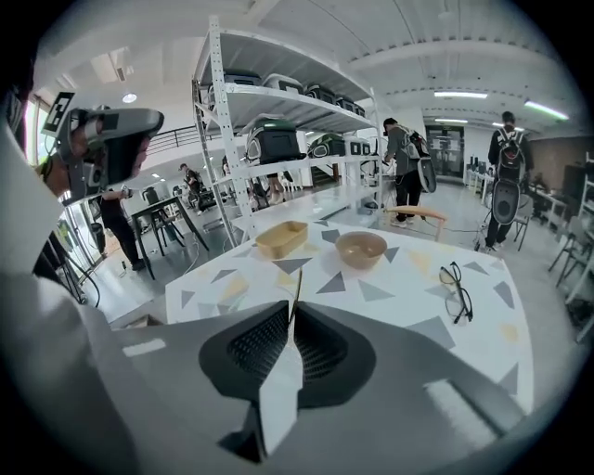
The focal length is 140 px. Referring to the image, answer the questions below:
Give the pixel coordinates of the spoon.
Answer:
[300,278]

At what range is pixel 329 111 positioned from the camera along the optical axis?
892mm

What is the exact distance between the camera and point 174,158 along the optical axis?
4.245m

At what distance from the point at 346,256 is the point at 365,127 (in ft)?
6.388

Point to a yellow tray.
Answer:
(283, 238)

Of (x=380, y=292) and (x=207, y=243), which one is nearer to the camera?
(x=380, y=292)

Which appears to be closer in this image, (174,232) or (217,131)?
(217,131)

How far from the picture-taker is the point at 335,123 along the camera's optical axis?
1.249m

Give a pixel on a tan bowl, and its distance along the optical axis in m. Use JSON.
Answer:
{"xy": [361, 250], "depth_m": 0.329}

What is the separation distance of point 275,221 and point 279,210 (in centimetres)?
27.7

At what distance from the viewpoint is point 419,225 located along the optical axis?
1.763 meters

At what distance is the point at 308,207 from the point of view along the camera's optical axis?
1.219m

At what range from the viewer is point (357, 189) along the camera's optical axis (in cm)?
167.4

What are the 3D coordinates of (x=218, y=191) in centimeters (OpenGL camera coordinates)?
(-61.3, 33.7, -101.1)

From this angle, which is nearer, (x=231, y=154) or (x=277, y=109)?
(x=231, y=154)

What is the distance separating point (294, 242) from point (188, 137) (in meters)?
7.182

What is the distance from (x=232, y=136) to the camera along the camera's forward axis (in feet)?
1.657

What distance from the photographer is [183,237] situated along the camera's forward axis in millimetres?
2091

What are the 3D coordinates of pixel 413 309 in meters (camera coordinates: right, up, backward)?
(0.195, -0.125, -0.174)

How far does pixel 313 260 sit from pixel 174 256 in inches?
84.57
